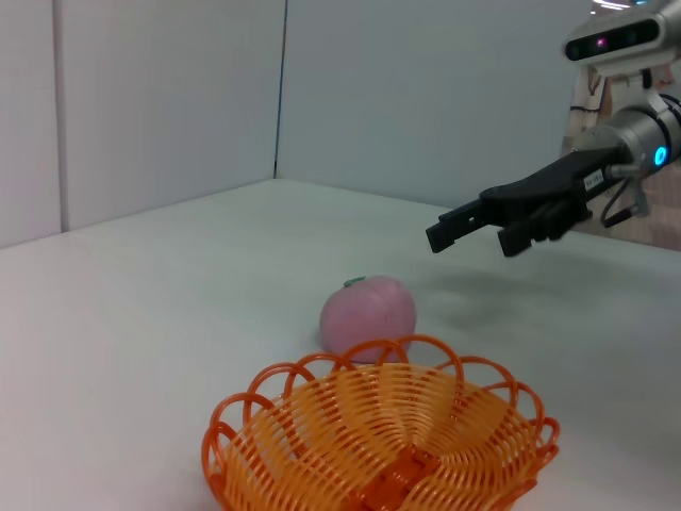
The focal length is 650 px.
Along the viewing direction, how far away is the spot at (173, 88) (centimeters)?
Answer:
The depth of the spot at (173, 88) is 65.9 centimeters.
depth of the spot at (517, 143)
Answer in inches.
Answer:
From the viewpoint of this photo, the spot at (517, 143) is 30.7 inches away.
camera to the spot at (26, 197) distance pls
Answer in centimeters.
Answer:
The spot at (26, 197) has a depth from the camera of 53.3 centimeters.
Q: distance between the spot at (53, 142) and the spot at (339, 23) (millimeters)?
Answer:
The estimated distance from the spot at (339, 23) to the spot at (53, 142) is 398 millimeters.
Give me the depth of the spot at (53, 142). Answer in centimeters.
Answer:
The spot at (53, 142) sits 54.4 centimeters from the camera.
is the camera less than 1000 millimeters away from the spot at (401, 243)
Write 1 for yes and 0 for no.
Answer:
1
